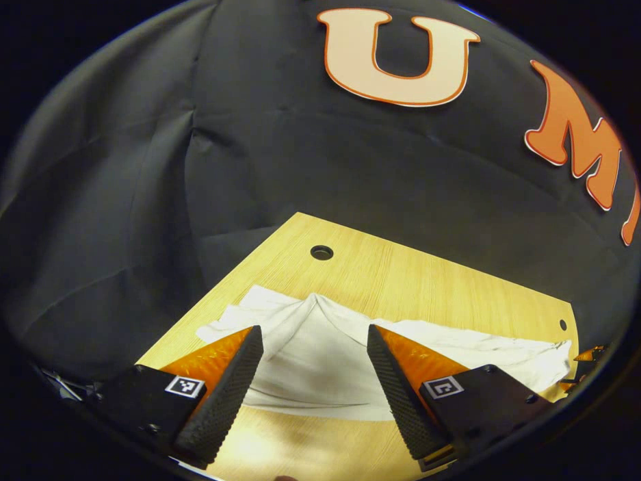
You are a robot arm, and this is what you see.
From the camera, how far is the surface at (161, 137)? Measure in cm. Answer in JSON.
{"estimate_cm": 14.1}
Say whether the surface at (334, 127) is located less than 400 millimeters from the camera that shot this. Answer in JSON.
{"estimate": true}
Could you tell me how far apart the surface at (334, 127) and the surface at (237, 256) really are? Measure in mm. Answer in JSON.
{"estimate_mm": 206}
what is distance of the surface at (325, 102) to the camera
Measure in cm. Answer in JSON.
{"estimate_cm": 16.1}
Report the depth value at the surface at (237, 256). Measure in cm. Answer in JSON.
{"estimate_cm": 26.6}
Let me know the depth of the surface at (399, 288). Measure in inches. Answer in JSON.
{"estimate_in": 7.4}
